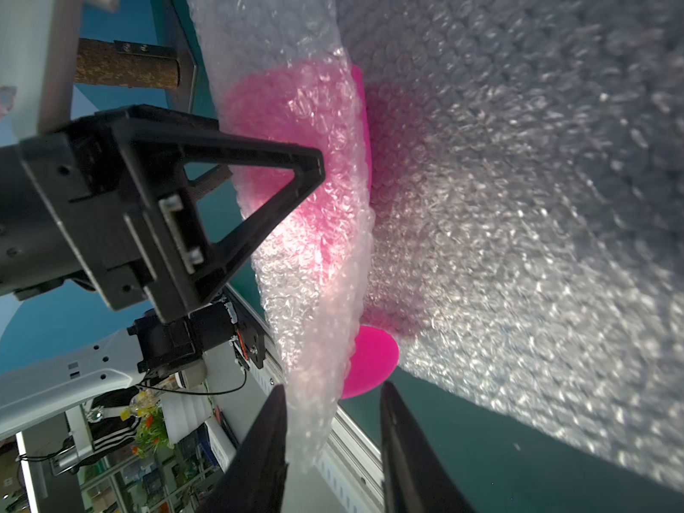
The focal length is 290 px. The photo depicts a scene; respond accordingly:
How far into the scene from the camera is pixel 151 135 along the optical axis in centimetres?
8.6

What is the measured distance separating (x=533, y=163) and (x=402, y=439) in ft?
0.376

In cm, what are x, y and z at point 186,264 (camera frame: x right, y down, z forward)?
(-5.7, 0.2, 10.1)

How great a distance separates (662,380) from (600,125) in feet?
0.295

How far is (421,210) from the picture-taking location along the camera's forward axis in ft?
0.555

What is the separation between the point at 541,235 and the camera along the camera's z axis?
5.11 inches

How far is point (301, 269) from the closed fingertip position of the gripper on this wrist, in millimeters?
78

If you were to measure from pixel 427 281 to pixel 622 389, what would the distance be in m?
0.089

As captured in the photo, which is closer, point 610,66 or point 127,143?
point 127,143

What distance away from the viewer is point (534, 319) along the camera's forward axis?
5.55 inches

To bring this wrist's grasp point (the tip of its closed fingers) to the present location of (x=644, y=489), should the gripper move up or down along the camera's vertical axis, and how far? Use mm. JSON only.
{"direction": "down", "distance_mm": 41}

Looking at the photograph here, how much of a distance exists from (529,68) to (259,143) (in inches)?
4.43

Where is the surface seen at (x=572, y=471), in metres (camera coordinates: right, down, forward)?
(0.109, 0.095, 0.147)

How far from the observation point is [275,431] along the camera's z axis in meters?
0.079

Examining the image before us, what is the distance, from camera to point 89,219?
0.094m

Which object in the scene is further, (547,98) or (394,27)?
(394,27)

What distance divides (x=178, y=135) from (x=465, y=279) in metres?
0.148

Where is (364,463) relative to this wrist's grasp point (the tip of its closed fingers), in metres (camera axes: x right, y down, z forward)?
(0.026, 0.141, 0.194)

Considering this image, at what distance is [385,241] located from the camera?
0.194m

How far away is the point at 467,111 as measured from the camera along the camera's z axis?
0.139 meters

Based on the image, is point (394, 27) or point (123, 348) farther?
point (123, 348)

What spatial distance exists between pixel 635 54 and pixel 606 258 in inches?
2.57

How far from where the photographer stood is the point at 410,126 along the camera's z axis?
16.2 cm

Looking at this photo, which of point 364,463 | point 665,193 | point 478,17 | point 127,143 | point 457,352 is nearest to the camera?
point 127,143

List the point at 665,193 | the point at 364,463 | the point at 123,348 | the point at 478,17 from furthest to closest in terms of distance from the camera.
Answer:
the point at 123,348, the point at 364,463, the point at 478,17, the point at 665,193

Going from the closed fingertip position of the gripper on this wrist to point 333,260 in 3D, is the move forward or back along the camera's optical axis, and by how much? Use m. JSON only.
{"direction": "forward", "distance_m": 0.056}

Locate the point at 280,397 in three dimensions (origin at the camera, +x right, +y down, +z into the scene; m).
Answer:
(-0.019, 0.041, 0.089)
